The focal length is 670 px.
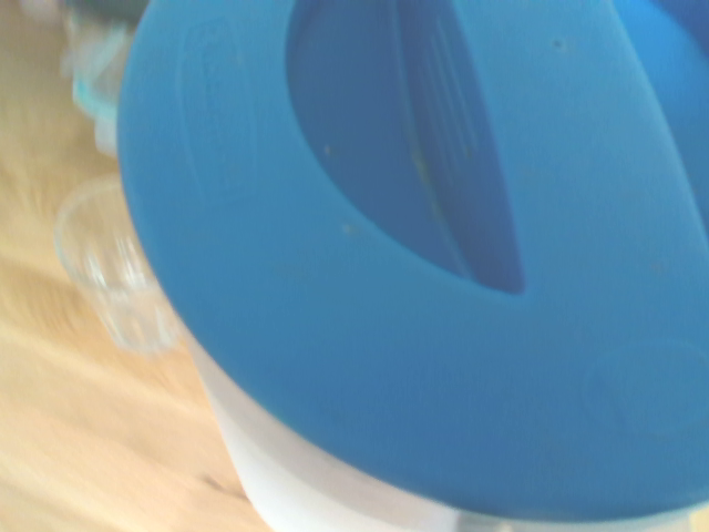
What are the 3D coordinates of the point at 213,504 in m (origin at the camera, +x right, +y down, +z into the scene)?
(-0.109, 0.187, 0.518)

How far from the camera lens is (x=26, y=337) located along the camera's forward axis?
56.0 centimetres

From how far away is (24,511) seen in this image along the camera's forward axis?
1.635 feet

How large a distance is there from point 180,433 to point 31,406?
0.118 metres

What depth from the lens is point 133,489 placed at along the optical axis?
1.690ft

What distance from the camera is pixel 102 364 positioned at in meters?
0.559

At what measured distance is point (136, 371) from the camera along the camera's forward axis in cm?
55.9

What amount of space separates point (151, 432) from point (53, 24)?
1.529ft

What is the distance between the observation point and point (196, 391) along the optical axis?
55.6cm

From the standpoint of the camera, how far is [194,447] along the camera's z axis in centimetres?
53.7

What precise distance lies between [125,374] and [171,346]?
0.137 ft

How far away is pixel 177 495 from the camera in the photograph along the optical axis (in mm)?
519

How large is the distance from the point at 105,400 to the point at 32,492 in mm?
82

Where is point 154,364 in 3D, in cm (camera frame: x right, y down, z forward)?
(-16.8, 8.7, 56.4)

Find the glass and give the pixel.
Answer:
(112, 278)
